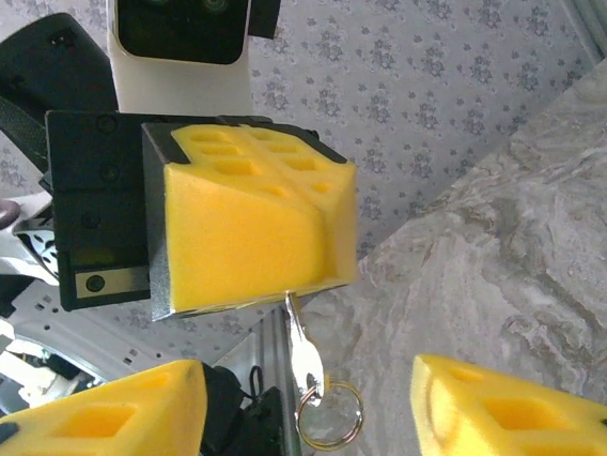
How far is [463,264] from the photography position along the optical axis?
52.4cm

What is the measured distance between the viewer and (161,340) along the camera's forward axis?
2.660ft

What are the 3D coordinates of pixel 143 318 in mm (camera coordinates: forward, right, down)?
(787, -301, 170)

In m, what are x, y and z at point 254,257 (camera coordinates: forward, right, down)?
(0.087, -0.010, 0.006)

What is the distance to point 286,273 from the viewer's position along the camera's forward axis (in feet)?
0.28

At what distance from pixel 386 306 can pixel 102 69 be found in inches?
18.44

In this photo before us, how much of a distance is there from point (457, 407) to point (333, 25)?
0.67 metres

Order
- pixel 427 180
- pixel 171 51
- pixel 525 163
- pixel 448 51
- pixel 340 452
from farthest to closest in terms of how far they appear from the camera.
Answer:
pixel 427 180
pixel 448 51
pixel 525 163
pixel 340 452
pixel 171 51

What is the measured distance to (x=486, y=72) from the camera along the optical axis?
2.279ft

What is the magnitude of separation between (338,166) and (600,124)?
57.8 cm

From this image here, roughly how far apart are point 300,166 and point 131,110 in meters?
0.07

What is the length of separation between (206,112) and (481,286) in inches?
16.40

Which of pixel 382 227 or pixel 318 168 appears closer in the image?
pixel 318 168

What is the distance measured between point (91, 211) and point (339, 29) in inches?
24.06

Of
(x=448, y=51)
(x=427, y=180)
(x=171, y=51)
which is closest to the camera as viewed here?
(x=171, y=51)

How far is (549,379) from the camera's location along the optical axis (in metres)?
0.35

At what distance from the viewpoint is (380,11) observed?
64.5 centimetres

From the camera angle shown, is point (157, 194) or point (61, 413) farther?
point (157, 194)

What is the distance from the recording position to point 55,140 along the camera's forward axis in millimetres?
124

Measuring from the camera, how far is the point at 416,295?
0.55 metres

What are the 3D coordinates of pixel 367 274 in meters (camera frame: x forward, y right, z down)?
(0.669, 0.101, 0.074)

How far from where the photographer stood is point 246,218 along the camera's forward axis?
0.282ft
